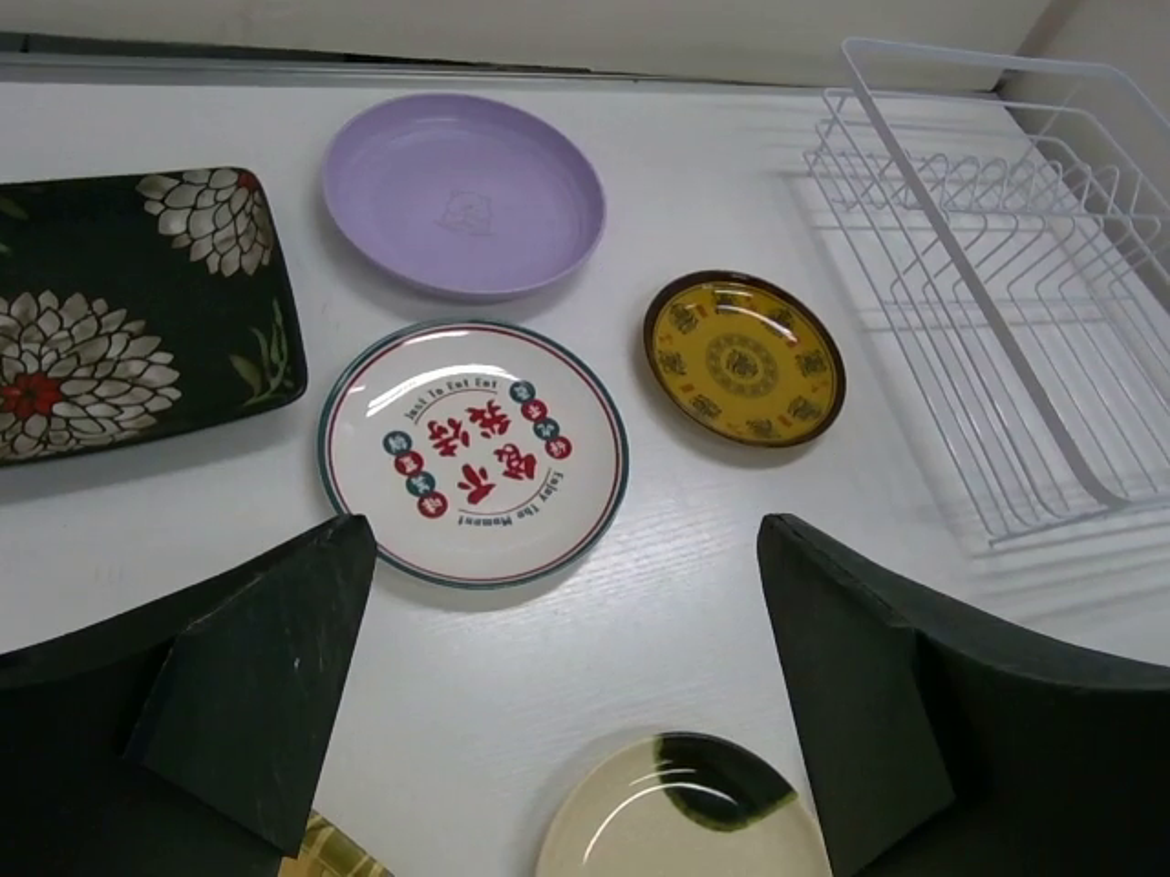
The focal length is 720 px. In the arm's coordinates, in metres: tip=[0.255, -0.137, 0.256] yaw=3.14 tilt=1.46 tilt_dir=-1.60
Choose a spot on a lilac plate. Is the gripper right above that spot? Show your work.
Lilac plate: at (457, 190)
Going straight down, the gripper lands at: (466, 740)
Error right in the image ≈ -0.041 m
Error up in the image ≈ 0.374 m
Image right, in the arm's axes = (cos(yaw), sin(yaw)) = (cos(3.14), sin(3.14)) = (-1.000, 0.002)
Image up, in the arm's axes = (-sin(yaw), cos(yaw)) = (-0.002, -1.000)
Move = error right × image right + error up × image up = -0.041 × (-1.000, 0.002) + 0.374 × (-0.002, -1.000) = (0.040, -0.374) m
Target = tip + move = (0.255, -0.137) + (0.040, -0.374) = (0.295, -0.511) m
Distance to move = √(0.040² + (-0.374)²) = 0.376 m
Lined up (within 0.02 m)? 0.376 ≥ 0.02, so no
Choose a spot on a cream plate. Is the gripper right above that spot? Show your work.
Cream plate: at (684, 804)
Going straight down, the gripper lands at: (466, 740)
Error right in the image ≈ 0.110 m
Error up in the image ≈ -0.028 m
Image right, in the arm's axes = (cos(yaw), sin(yaw)) = (cos(3.14), sin(3.14)) = (-1.000, 0.002)
Image up, in the arm's axes = (-sin(yaw), cos(yaw)) = (-0.002, -1.000)
Move = error right × image right + error up × image up = 0.110 × (-1.000, 0.002) + (-0.028) × (-0.002, -1.000) = (-0.110, 0.028) m
Target = tip + move = (0.255, -0.137) + (-0.110, 0.028) = (0.145, -0.109) m
Distance to move = √((-0.110)² + 0.028²) = 0.114 m
Lined up (within 0.02 m)? 0.114 ≥ 0.02, so no
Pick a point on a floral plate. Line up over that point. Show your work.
Floral plate: at (148, 311)
Going straight down, the gripper lands at: (466, 740)
Error right in the image ≈ -0.206 m
Error up in the image ≈ 0.226 m
Image right, in the arm's axes = (cos(yaw), sin(yaw)) = (cos(3.14), sin(3.14)) = (-1.000, 0.002)
Image up, in the arm's axes = (-sin(yaw), cos(yaw)) = (-0.002, -1.000)
Move = error right × image right + error up × image up = -0.206 × (-1.000, 0.002) + 0.226 × (-0.002, -1.000) = (0.206, -0.226) m
Target = tip + move = (0.255, -0.137) + (0.206, -0.226) = (0.461, -0.363) m
Distance to move = √(0.206² + (-0.226)²) = 0.306 m
Lined up before the move (within 0.02 m)? 0.306 ≥ 0.02, so no
